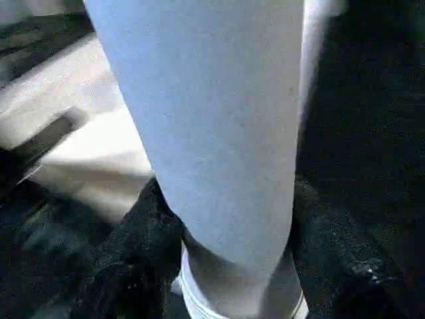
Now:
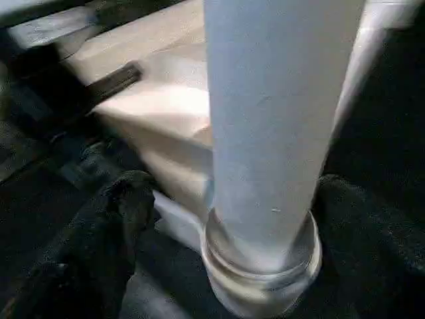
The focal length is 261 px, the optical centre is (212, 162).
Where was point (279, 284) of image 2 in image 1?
out of view
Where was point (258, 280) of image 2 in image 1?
out of view
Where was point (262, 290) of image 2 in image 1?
out of view
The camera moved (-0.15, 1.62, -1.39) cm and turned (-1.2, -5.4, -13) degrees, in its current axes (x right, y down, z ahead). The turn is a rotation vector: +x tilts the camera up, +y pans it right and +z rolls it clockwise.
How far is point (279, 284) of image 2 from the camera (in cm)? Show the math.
Same point in image 1: out of view, so can't triangulate
Depth by eye ≈ 9.5 cm
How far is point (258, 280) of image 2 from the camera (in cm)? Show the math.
Same point in image 1: out of view, so can't triangulate
Depth by eye ≈ 9.4 cm
